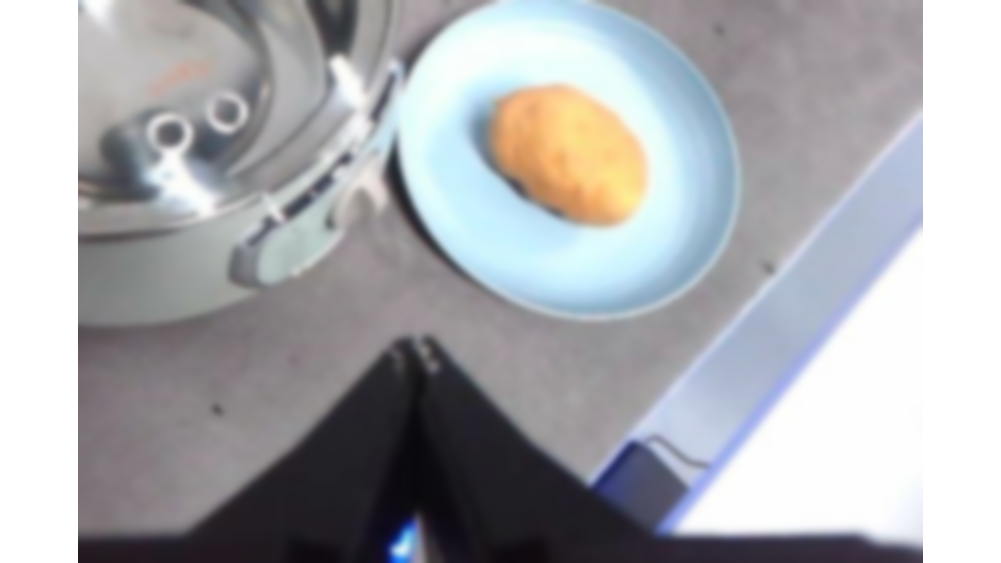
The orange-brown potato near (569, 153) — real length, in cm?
I make the orange-brown potato near (569, 153) about 9.3cm.
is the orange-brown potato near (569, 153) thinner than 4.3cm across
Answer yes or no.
no
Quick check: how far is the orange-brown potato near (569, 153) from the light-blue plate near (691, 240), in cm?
About 9.3cm.
